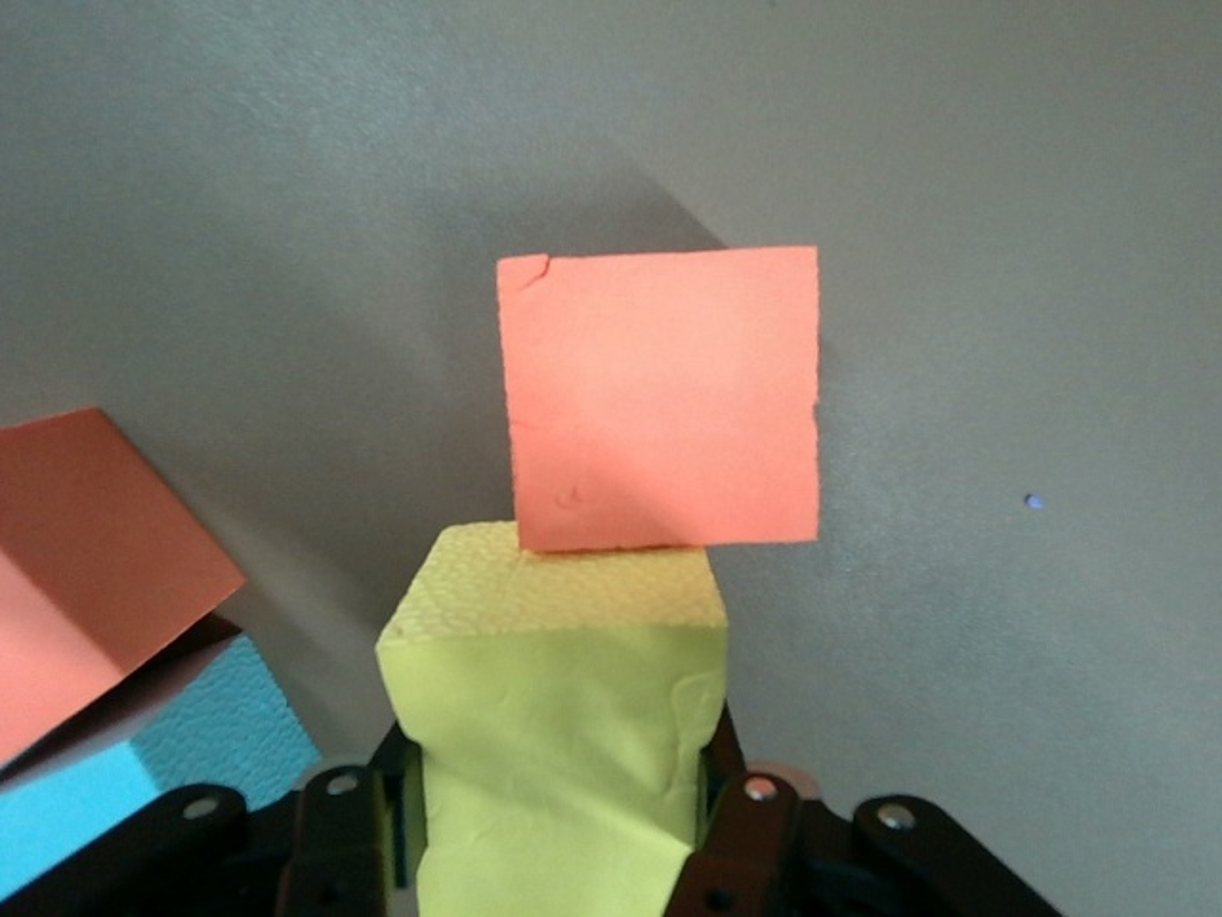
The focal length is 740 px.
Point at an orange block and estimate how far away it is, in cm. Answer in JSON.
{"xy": [659, 402], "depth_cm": 14.6}
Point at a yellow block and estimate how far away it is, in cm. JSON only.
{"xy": [554, 717], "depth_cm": 12.5}
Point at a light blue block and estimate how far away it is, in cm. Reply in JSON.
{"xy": [134, 776], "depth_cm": 16.1}
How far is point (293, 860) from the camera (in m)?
0.090
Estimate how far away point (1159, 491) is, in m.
0.219
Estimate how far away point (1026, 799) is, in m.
0.239
